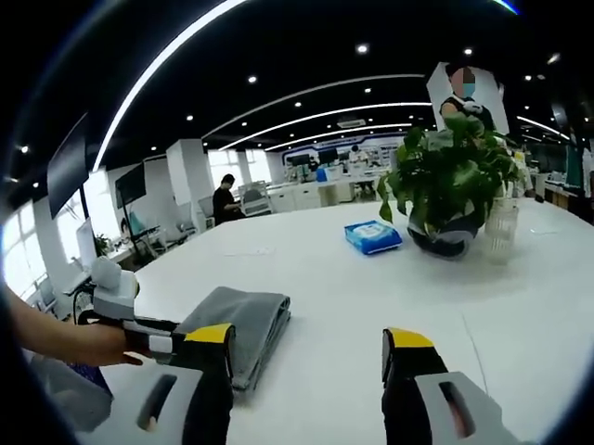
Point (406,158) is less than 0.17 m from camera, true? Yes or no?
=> no
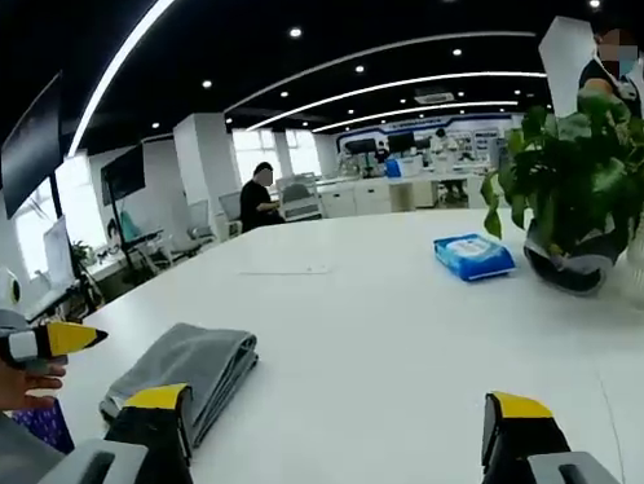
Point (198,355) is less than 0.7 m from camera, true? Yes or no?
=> yes
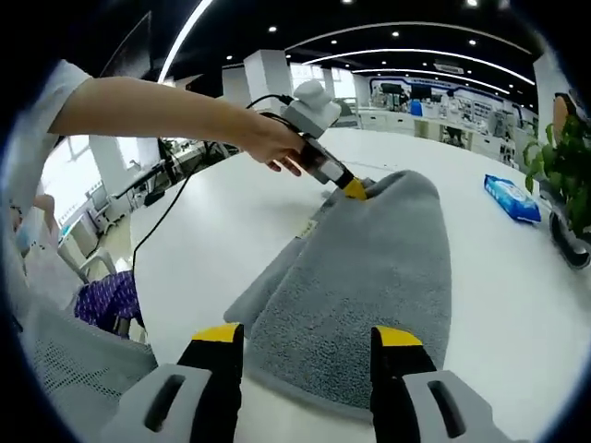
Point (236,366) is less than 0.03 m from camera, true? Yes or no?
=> no
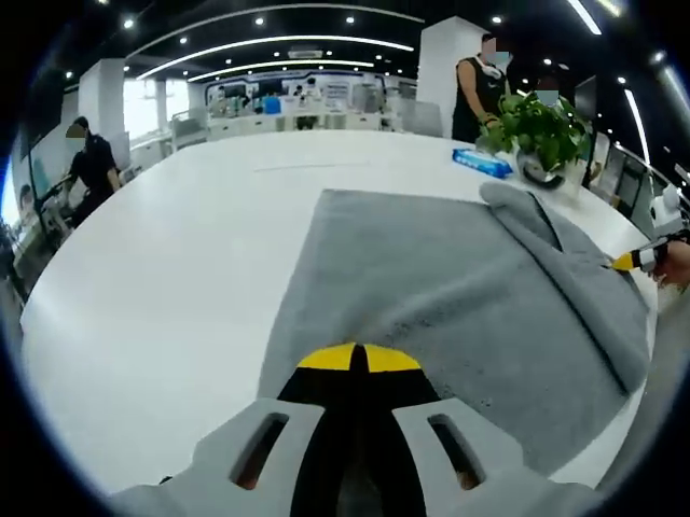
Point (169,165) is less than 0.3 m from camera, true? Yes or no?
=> no
